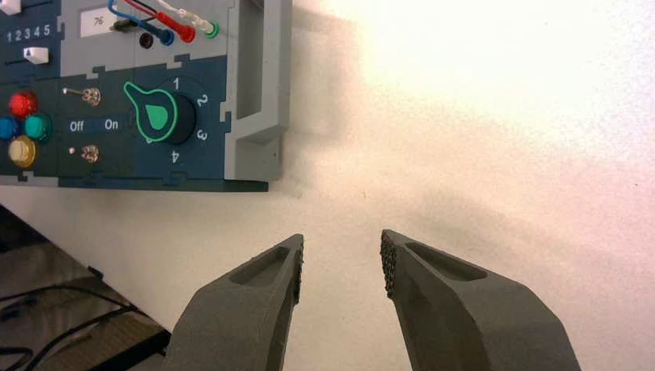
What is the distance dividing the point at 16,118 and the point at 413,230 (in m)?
0.42

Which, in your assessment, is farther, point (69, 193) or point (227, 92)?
point (69, 193)

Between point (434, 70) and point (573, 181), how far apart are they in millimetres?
142

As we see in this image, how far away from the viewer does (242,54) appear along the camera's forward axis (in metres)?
0.27

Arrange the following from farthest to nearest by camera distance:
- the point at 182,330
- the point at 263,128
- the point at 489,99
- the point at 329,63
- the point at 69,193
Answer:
1. the point at 69,193
2. the point at 329,63
3. the point at 489,99
4. the point at 263,128
5. the point at 182,330

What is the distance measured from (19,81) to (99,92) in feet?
0.40

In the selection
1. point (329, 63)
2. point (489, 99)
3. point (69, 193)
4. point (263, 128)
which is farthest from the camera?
point (69, 193)

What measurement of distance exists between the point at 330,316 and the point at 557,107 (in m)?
0.27

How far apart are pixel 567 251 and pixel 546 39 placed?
168mm

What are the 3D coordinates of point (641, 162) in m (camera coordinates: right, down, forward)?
(0.229, -0.017, 0.248)

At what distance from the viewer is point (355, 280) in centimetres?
31.7

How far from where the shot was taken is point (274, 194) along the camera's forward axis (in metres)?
0.34

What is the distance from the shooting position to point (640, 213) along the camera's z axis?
0.25 m

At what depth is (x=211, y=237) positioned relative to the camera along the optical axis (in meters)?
0.37

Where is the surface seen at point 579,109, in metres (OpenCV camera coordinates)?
(0.195, -0.059, 0.261)

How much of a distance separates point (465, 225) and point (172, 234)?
315 millimetres

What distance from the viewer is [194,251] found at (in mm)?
377

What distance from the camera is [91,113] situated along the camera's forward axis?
12.32 inches

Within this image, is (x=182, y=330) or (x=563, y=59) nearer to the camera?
(x=182, y=330)

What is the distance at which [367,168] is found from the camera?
0.31 meters

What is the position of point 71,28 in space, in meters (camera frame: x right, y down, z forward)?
(-0.252, -0.155, 0.323)

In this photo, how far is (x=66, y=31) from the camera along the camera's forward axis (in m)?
0.33

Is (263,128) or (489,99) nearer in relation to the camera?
(263,128)
